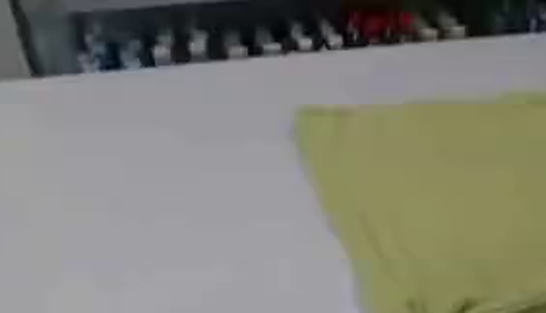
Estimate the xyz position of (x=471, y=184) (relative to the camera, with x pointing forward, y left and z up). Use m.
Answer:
(0.419, -0.135, -0.019)

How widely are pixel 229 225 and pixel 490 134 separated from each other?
21.6 cm

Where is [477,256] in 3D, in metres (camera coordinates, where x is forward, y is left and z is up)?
(0.347, -0.116, -0.057)

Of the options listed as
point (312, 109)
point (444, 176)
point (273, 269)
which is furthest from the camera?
point (312, 109)

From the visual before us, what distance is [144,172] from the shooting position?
485mm

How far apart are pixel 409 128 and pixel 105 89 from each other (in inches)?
11.87

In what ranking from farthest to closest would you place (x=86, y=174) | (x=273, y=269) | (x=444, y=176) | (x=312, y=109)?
(x=312, y=109), (x=86, y=174), (x=444, y=176), (x=273, y=269)

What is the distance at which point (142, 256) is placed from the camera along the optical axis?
391 mm

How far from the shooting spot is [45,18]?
4.433 ft

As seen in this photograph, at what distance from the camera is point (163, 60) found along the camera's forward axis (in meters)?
1.401

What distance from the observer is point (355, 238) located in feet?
1.239

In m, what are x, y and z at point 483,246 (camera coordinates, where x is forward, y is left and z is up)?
(0.354, -0.122, -0.052)

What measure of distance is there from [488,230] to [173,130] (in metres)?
0.281

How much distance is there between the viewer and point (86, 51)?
1.516 meters

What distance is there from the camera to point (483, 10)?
4.633 feet

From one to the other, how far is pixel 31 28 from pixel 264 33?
0.477 metres

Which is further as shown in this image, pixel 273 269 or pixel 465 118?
pixel 465 118

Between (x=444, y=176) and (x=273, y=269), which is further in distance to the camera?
(x=444, y=176)

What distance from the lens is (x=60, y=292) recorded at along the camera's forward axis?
0.368m

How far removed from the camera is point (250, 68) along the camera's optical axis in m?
0.665

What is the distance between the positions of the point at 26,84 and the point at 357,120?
13.31 inches

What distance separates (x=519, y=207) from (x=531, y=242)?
39 mm
